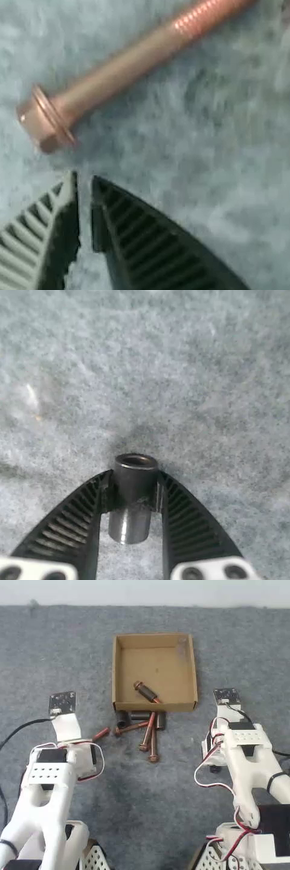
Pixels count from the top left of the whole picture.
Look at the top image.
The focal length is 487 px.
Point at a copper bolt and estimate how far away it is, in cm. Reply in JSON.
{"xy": [144, 55], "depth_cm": 12.8}
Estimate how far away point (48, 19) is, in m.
0.13
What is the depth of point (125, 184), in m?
0.14
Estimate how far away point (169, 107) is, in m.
0.14
